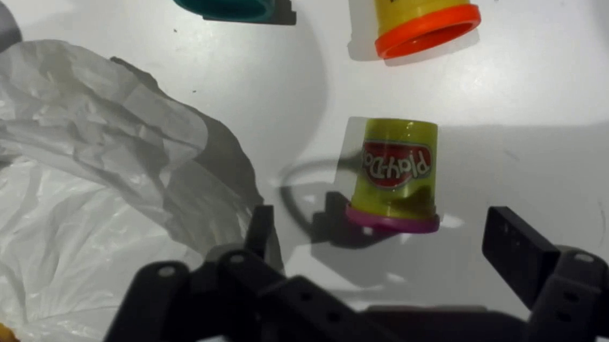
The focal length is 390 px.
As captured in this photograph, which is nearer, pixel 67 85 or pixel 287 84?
pixel 67 85

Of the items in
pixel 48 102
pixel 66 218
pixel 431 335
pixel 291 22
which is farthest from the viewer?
pixel 66 218

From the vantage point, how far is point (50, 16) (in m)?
0.230

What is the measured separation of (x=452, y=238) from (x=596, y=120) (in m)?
0.107

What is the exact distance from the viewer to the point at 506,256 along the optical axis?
0.143m

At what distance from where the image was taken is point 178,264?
111 millimetres

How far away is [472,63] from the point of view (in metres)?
0.225

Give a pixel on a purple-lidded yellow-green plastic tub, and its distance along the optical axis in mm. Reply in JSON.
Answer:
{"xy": [399, 189], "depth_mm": 194}

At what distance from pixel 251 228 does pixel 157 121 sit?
0.366 ft

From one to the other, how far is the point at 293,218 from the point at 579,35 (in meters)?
0.195

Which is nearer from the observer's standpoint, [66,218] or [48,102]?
[48,102]

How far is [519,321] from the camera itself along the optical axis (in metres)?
0.094

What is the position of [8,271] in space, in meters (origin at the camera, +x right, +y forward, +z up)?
(-0.191, 0.256, -0.065)

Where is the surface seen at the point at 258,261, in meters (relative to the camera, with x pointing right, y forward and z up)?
(-0.013, 0.115, -0.026)

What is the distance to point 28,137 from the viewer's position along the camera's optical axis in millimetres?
174

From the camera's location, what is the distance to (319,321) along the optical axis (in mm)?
84

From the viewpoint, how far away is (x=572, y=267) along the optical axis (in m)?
0.111

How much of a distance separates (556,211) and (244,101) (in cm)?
20.2
